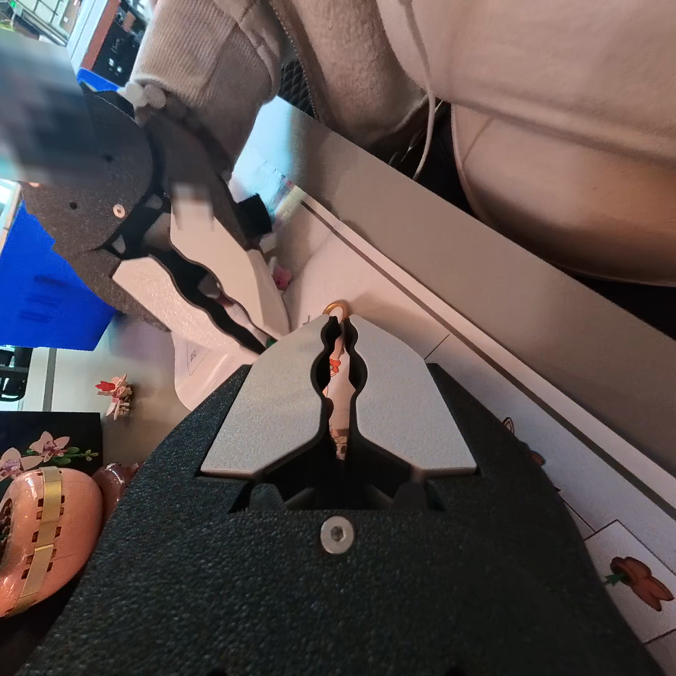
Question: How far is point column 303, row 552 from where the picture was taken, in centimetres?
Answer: 5cm

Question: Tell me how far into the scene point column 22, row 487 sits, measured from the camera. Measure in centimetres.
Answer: 18cm

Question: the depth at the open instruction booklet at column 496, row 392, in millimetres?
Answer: 103mm

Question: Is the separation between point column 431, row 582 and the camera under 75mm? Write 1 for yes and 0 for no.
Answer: 1

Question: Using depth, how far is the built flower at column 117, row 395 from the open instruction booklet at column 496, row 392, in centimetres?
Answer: 33cm

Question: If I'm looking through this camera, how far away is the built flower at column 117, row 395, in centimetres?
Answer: 28cm

